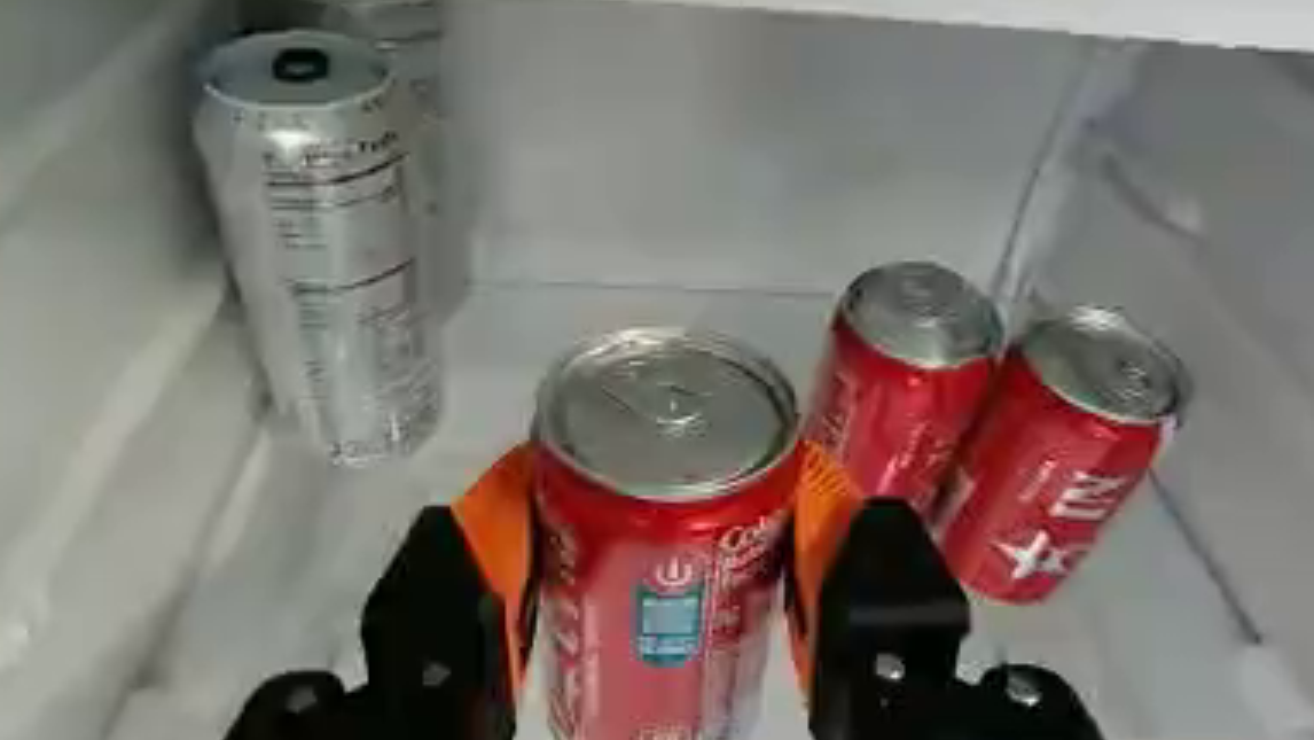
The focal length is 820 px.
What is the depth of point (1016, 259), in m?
0.456
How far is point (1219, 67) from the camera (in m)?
0.332
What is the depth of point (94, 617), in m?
0.230
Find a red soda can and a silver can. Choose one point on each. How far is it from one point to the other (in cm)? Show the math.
Red soda can: at (672, 635), depth ~ 14.1 cm
Silver can: at (331, 266), depth ~ 26.6 cm
Gap in the image plane ~ 13.1 cm
Depth gap = 26.6 - 14.1 = 12.5 cm
Straight-line distance = sqrt(gap in the image plane**2 + depth gap**2) = sqrt(13.1**2 + 12.5**2) = 18.1 cm
